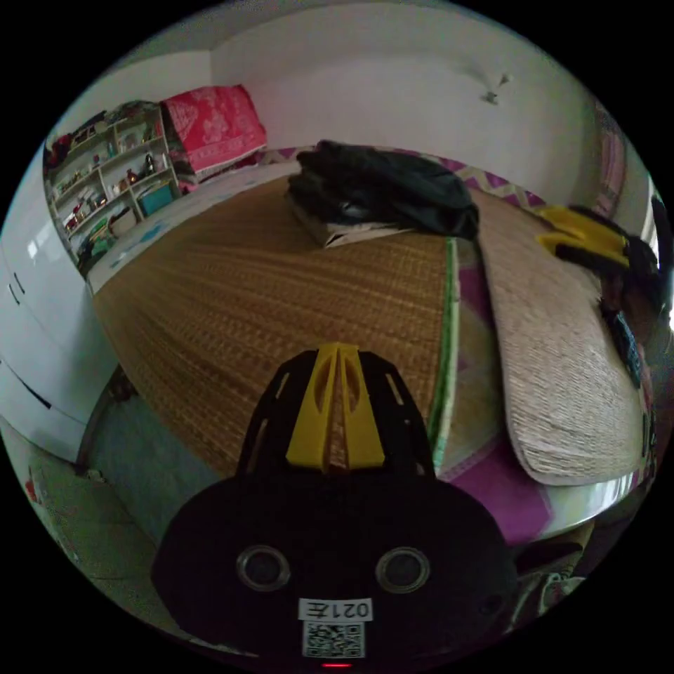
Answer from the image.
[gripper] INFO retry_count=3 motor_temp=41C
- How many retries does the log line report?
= 3 retries
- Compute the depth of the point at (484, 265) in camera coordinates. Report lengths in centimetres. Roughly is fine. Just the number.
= 37
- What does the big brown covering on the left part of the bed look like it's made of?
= It looks like woven straw or thin strips of bamboo.
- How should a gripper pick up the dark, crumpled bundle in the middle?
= Pinch a raised fold of the fabric firmly and lift slowly, so that whatever lies beneath it isn't dragged along.
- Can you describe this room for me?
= It looks like a bedroom with pale walls, seen through a round fisheye view with a black and yellow gripper in front. A large bed has mats laid over it and a dark bundle of fabric on top. Shelves full of small items, white cabinets and a red patterned cloth are on the left, and another yellow and black gripper is on the right.
